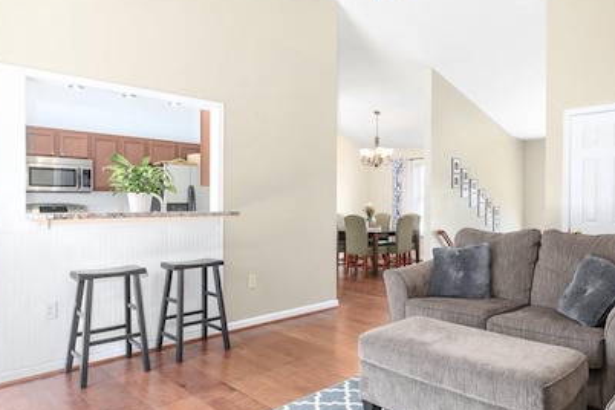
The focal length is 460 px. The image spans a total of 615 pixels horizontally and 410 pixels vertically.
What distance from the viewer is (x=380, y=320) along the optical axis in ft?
14.7

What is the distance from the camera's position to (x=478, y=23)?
5.14m

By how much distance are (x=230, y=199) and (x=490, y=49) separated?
3.80m

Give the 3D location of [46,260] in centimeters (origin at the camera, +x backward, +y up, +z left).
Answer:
(-319, -38, 179)

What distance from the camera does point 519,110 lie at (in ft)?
23.7

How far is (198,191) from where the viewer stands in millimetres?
4909

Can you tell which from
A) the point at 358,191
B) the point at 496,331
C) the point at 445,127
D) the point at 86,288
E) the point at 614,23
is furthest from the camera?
the point at 358,191

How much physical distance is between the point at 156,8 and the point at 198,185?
1893 mm

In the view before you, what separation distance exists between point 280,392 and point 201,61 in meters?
2.75

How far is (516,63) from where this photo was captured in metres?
5.82

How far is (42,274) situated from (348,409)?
7.31 feet

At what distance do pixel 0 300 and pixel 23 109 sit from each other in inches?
49.2

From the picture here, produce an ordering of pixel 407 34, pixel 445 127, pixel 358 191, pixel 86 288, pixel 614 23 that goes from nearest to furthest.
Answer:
pixel 86 288, pixel 614 23, pixel 407 34, pixel 445 127, pixel 358 191

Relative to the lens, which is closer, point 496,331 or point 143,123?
point 496,331

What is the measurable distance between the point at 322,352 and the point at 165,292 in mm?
1296

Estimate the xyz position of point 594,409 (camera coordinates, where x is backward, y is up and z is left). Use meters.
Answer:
(-2.45, -1.11, -1.56)

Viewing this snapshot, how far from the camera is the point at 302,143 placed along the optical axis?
4731 millimetres

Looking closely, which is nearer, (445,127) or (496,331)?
(496,331)

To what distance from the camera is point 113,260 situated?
350 cm

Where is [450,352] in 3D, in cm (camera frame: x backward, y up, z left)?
(-209, -68, -66)

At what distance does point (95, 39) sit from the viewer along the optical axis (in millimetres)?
3352

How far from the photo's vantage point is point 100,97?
6059 mm

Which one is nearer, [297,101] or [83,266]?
[83,266]
